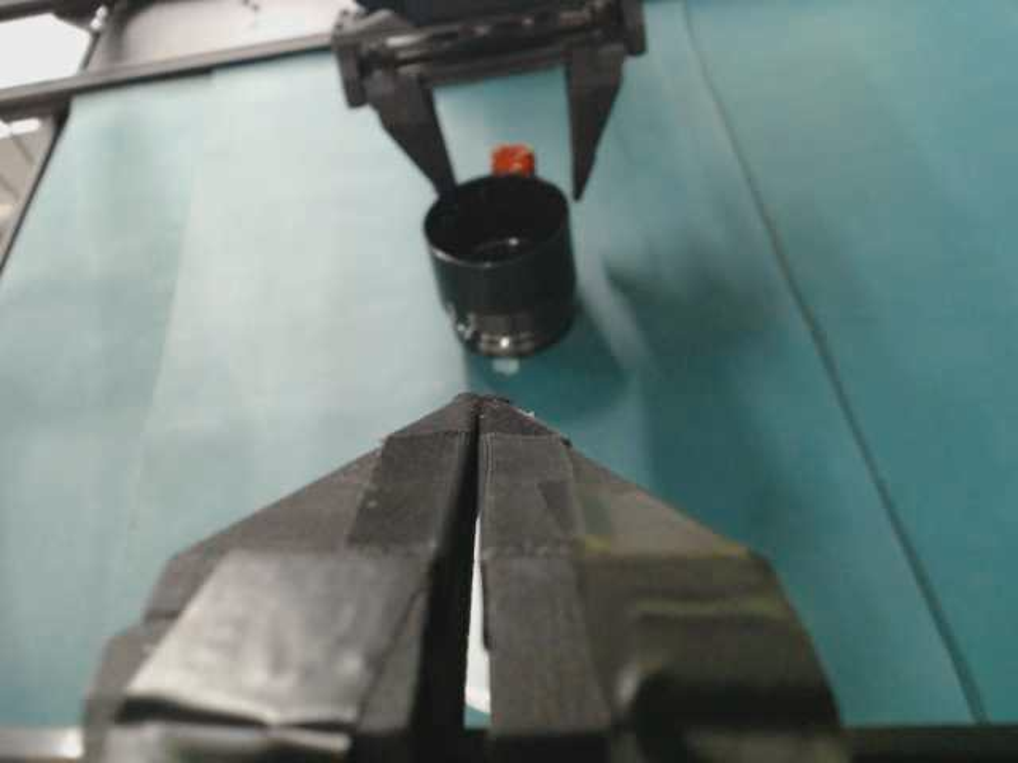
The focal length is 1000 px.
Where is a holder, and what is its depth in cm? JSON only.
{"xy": [501, 263], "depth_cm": 45.8}
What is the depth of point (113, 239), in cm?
64.1
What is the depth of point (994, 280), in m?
0.508
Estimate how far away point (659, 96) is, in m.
0.675
